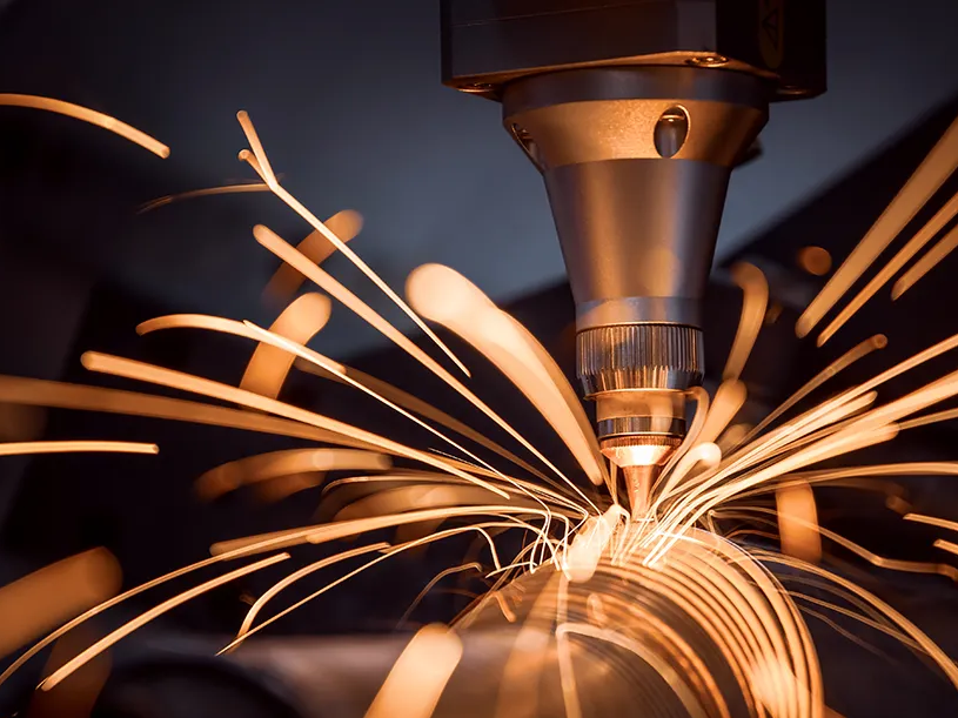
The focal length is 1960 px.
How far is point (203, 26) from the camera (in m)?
0.654
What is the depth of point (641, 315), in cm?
56.7
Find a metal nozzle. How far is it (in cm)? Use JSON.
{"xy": [638, 227], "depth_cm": 56.3}
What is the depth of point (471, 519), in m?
0.696
